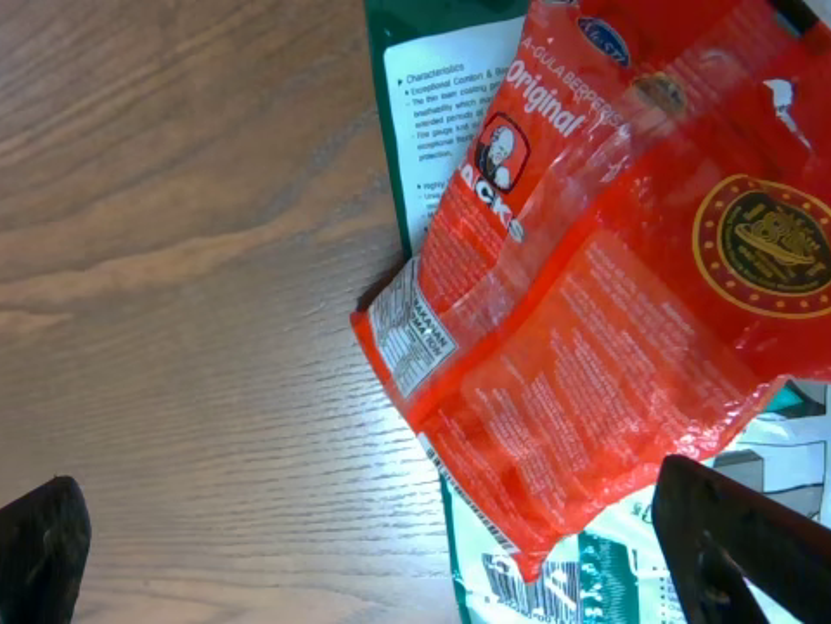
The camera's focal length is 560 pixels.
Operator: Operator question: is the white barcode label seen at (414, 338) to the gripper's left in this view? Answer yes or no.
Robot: No.
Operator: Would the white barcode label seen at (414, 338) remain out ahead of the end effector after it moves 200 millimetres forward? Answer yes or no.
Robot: No.
